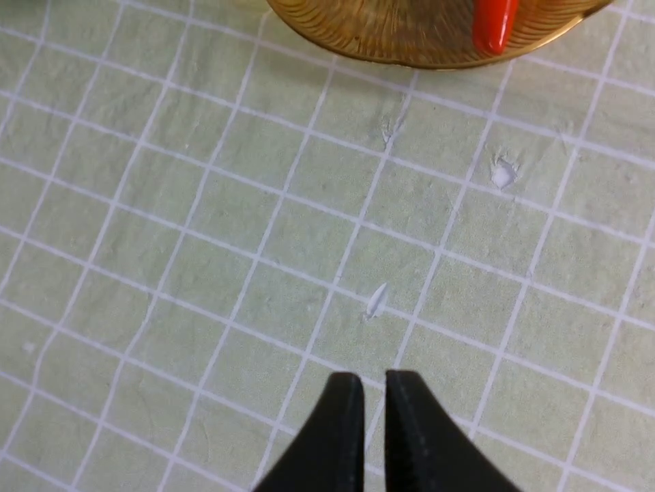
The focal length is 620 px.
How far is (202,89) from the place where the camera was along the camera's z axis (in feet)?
1.26

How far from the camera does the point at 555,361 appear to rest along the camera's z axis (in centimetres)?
31.6

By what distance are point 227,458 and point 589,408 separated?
0.19 meters

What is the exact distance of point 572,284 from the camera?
0.32 meters

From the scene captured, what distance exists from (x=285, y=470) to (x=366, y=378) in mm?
258

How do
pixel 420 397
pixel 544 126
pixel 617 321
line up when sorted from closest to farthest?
pixel 420 397 → pixel 617 321 → pixel 544 126

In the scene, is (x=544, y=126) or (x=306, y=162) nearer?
(x=544, y=126)

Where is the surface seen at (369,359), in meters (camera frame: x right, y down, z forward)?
(0.023, 0.062, 0.336)

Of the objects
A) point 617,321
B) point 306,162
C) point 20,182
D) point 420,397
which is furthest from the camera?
point 20,182

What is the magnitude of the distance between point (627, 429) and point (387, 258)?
149 millimetres

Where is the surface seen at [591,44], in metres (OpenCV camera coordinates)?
(0.147, -0.112, 0.343)

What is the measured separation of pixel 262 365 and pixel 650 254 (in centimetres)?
21.5

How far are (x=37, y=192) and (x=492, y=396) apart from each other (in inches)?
11.74

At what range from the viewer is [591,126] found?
333mm

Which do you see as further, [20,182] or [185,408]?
[20,182]

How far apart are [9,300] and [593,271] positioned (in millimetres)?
338

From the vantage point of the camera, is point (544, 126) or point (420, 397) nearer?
point (420, 397)

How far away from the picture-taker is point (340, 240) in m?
0.35

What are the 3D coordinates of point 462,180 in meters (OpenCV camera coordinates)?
(0.075, -0.036, 0.343)

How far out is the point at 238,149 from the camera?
0.37 metres

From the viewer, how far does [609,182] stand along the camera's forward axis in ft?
1.07

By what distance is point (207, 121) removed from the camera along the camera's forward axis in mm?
379

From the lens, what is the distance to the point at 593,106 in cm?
33.4
